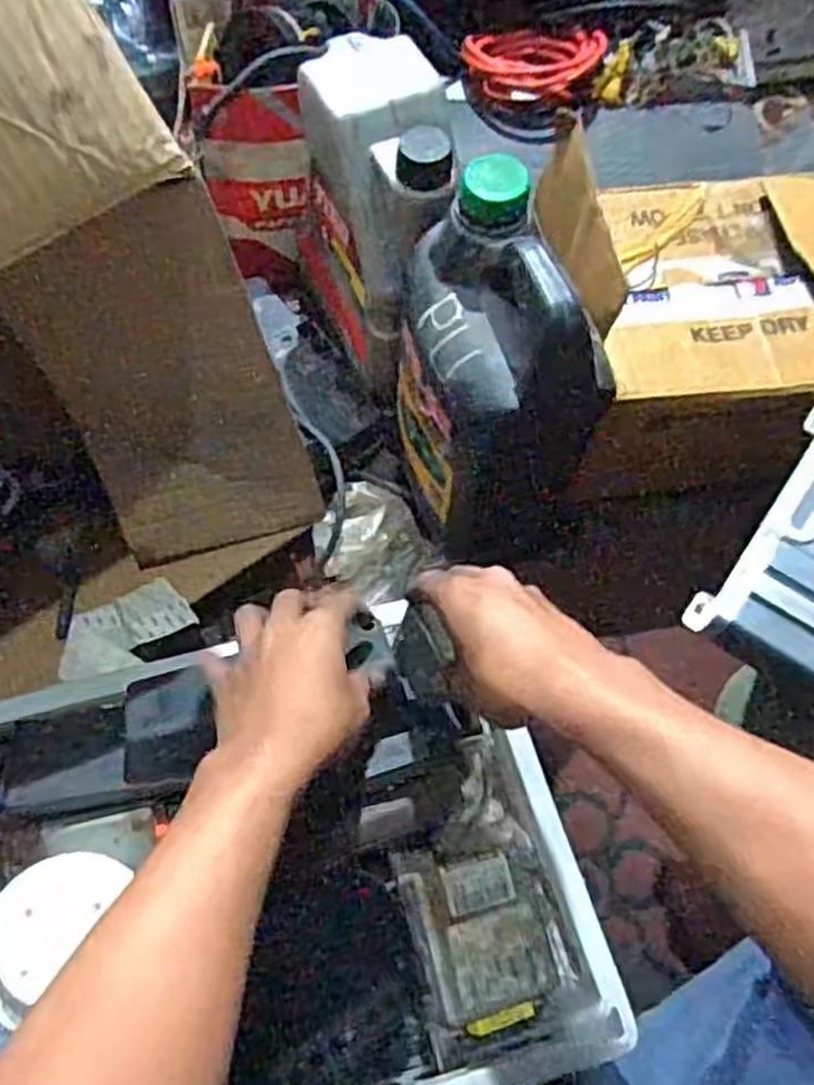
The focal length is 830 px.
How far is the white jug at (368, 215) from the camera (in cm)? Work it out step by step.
Edge pixels: (377, 36), (377, 393)
Real size ≈ 30.9 cm
Size in the image = 393 - 36 = 357 px
Depth = focal length · real size / size in the image = 830 · 30.9 / 357 = 71.8 cm
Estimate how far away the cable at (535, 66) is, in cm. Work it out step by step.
Edge pixels: (460, 53), (608, 53)
Real size ≈ 15.2 cm
Size in the image = 608 - 460 = 148 px
Depth = focal length · real size / size in the image = 830 · 15.2 / 148 = 85.2 cm
